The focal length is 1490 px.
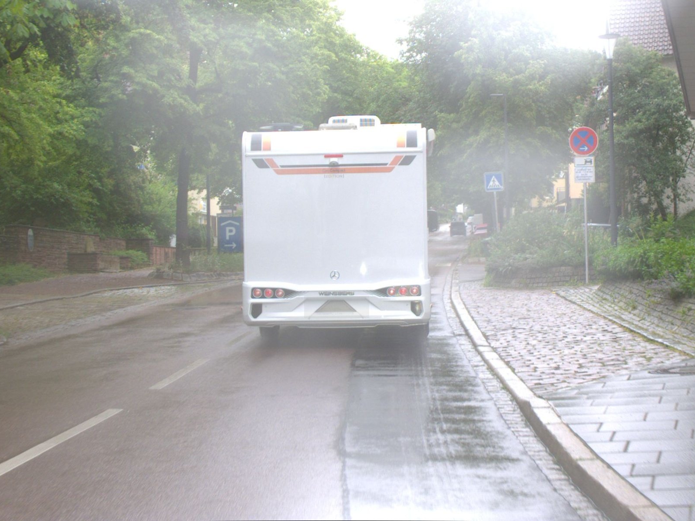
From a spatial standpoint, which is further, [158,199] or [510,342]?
[158,199]

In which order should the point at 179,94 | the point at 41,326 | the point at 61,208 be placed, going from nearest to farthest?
the point at 41,326
the point at 179,94
the point at 61,208

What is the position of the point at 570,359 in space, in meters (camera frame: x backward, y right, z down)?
(-15.10, 2.25, 0.99)

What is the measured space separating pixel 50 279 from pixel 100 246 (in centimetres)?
988

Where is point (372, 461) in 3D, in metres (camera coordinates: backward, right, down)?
(-17.23, 0.29, 2.31)

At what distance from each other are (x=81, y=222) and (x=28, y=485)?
39.2 m

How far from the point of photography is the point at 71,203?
47.8 metres

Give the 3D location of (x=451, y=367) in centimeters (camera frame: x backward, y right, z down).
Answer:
(-1724, 121, 123)

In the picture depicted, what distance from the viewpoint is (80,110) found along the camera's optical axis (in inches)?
1484

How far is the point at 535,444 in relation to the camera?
10.1 metres

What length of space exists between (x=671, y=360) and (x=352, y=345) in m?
4.26

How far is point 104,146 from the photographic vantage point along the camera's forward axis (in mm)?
43505

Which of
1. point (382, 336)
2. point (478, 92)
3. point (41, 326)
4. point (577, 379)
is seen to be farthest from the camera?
point (478, 92)

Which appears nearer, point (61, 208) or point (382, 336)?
point (382, 336)

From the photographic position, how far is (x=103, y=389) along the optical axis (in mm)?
13190

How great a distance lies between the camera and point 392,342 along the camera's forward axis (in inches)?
681

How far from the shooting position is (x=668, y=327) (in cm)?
1832

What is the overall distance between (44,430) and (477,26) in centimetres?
5215

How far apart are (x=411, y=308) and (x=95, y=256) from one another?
30.6 meters

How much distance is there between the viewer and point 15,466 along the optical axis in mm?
8972

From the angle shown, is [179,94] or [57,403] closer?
[57,403]

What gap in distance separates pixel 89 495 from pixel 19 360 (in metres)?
8.61

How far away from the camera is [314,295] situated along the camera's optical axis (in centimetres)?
1725
